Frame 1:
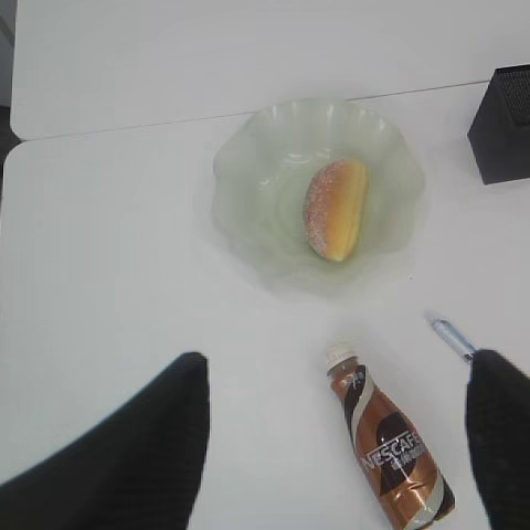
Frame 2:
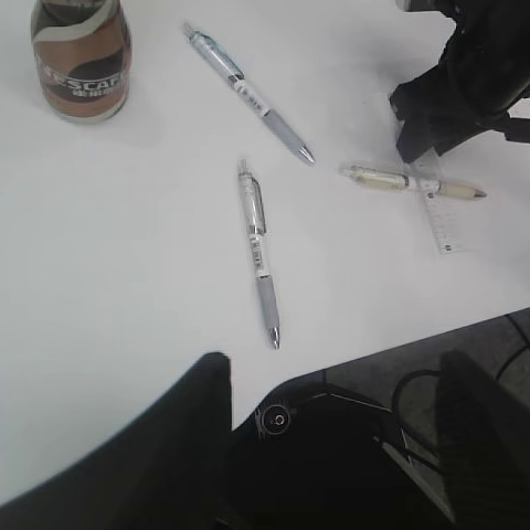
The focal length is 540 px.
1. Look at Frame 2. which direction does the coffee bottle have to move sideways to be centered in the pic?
right
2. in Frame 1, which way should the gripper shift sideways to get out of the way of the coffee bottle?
left
